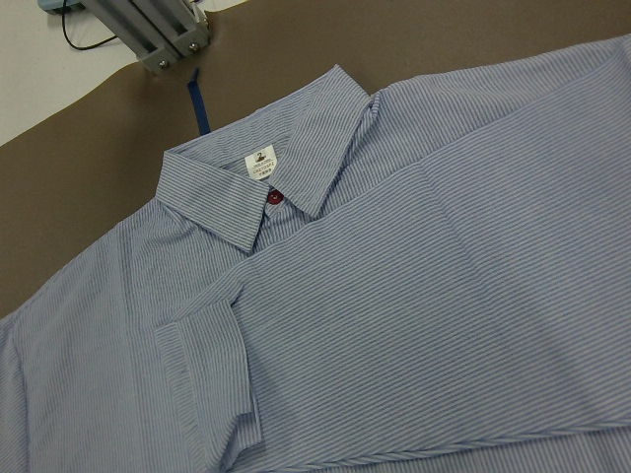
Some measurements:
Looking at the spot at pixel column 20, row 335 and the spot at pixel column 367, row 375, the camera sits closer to the spot at pixel column 367, row 375.
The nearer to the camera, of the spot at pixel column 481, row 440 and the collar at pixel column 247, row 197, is the spot at pixel column 481, row 440.
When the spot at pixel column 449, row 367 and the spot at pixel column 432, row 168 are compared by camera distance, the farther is the spot at pixel column 432, row 168.
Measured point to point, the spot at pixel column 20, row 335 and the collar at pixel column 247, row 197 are 241 millimeters apart.
